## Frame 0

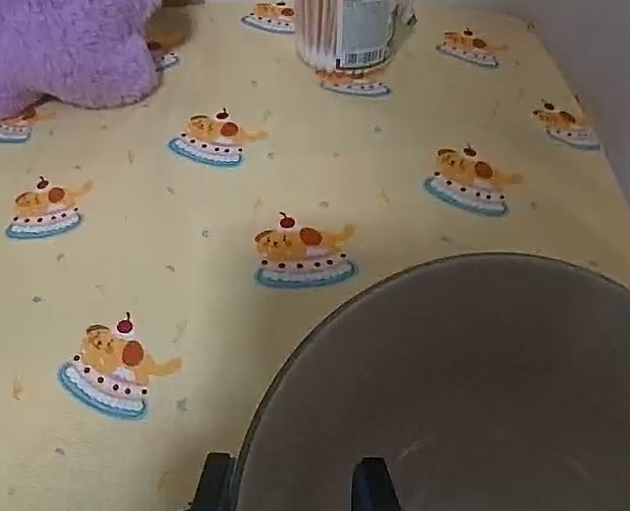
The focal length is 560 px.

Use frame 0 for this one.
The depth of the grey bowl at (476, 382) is 142 mm.
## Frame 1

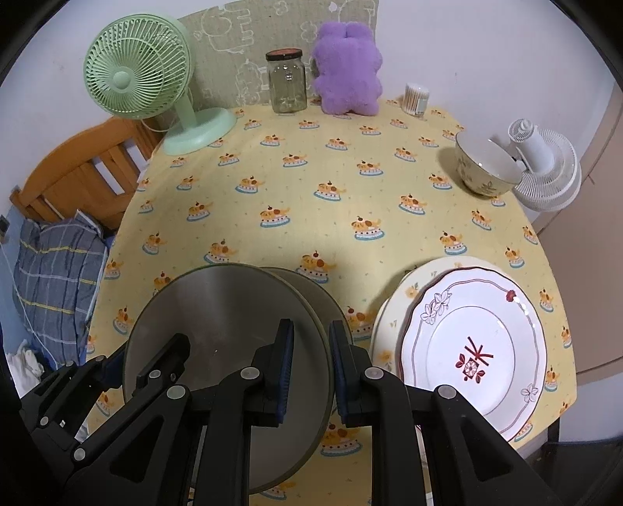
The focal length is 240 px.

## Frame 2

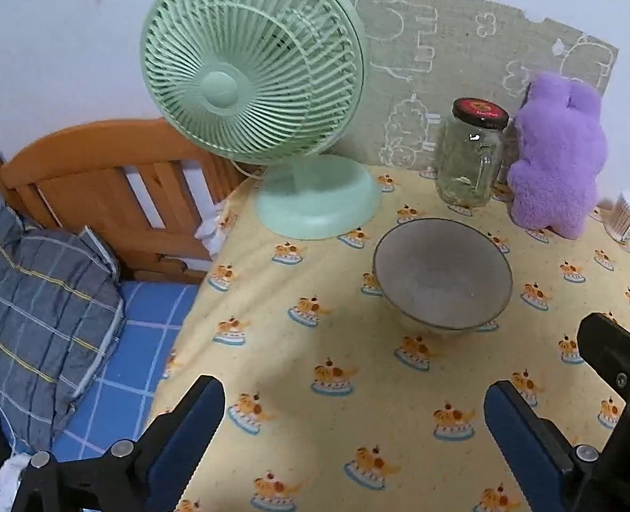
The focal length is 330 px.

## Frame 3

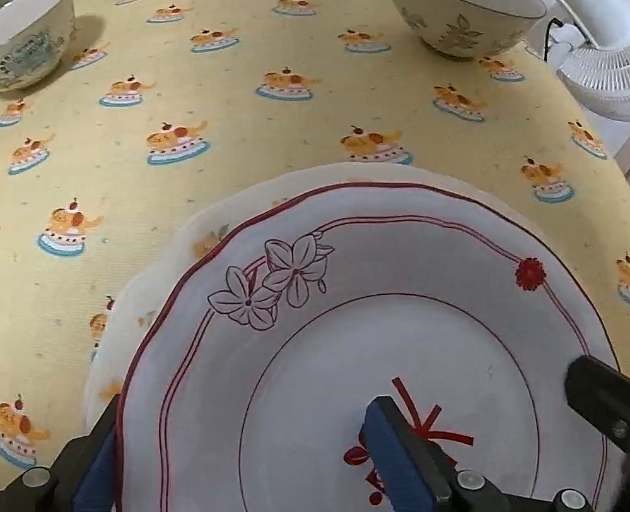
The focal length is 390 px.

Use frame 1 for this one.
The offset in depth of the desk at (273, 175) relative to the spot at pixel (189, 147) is -51 mm.
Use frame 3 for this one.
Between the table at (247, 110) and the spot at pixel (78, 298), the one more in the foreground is the spot at pixel (78, 298).
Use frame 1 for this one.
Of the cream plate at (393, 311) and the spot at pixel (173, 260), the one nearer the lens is the cream plate at (393, 311).
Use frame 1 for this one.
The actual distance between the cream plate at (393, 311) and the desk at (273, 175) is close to 257 mm.
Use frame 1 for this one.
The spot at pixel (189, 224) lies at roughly 302 mm from the camera.
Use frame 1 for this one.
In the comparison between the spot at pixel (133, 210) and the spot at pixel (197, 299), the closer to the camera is the spot at pixel (197, 299).
